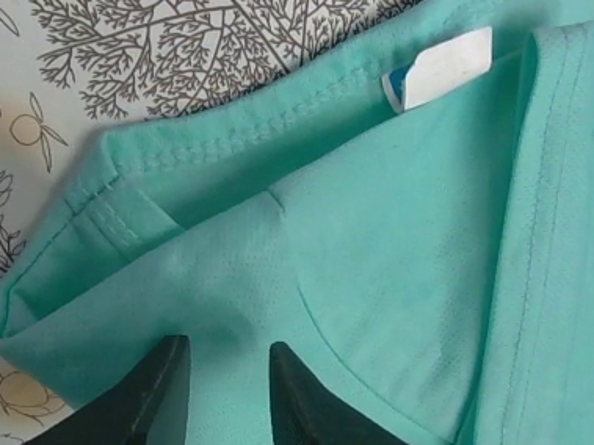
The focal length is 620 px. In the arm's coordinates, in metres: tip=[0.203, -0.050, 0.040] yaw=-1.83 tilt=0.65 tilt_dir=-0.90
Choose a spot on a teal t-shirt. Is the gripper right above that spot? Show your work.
Teal t-shirt: pixel (500, 265)
Where the gripper would land: (209, 339)
Gap right in the image ~ 0.093 m
Gap up in the image ~ 0.008 m
Image right, in the arm's axes = (cos(yaw), sin(yaw)) = (cos(-1.83), sin(-1.83)) = (-0.256, -0.967)
Image up, in the arm's axes = (-sin(yaw), cos(yaw)) = (0.967, -0.256)
Move = gap right * image right + gap up * image up = 0.093 * (-0.256, -0.967) + 0.008 * (0.967, -0.256) = (-0.016, -0.092) m
Target = tip + move = (0.203, -0.050) + (-0.016, -0.092) = (0.187, -0.142) m
Length of the move = sqrt((-0.016)**2 + (-0.092)**2) = 0.093 m
Lined up (within 0.02 m)? 0.093 >= 0.02, so no
